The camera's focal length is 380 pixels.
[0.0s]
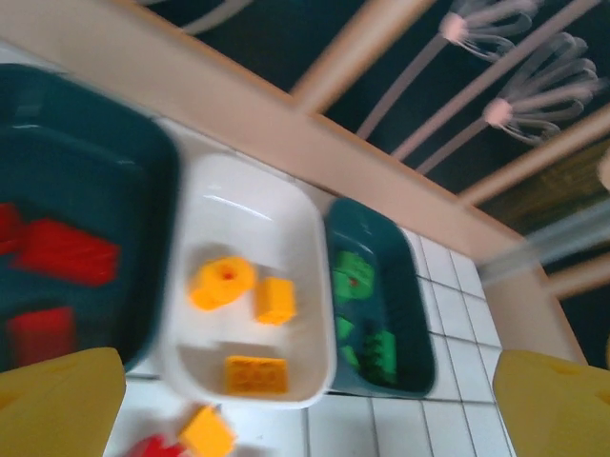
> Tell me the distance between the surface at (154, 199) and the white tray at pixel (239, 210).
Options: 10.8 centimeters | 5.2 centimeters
10.8 centimeters
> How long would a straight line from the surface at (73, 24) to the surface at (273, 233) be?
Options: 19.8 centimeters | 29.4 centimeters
29.4 centimeters
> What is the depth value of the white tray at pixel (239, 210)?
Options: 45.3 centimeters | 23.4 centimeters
45.3 centimeters
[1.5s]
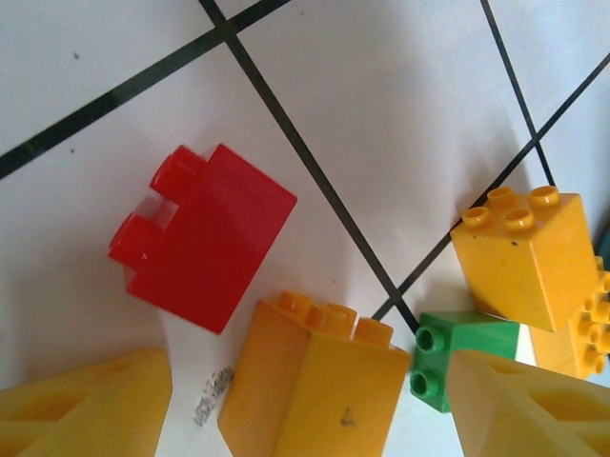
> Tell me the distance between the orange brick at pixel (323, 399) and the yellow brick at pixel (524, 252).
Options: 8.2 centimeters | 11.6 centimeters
8.2 centimeters
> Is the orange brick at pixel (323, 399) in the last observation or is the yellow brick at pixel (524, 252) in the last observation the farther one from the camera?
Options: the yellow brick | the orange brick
the yellow brick
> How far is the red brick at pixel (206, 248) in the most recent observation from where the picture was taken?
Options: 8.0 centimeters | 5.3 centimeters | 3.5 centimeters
8.0 centimeters
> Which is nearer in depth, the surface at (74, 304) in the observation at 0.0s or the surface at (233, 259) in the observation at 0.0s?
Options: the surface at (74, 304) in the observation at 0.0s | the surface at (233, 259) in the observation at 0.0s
the surface at (74, 304) in the observation at 0.0s
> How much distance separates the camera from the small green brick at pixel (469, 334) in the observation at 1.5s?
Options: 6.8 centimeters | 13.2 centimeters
13.2 centimeters
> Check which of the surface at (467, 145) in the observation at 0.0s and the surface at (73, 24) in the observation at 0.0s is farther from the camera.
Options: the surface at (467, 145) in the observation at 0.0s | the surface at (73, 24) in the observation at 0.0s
the surface at (467, 145) in the observation at 0.0s
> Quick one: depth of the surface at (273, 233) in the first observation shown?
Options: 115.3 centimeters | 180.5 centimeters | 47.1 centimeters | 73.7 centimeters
47.1 centimeters
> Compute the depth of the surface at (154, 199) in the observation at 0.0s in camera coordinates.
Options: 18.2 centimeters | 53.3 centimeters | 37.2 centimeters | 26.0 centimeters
37.2 centimeters
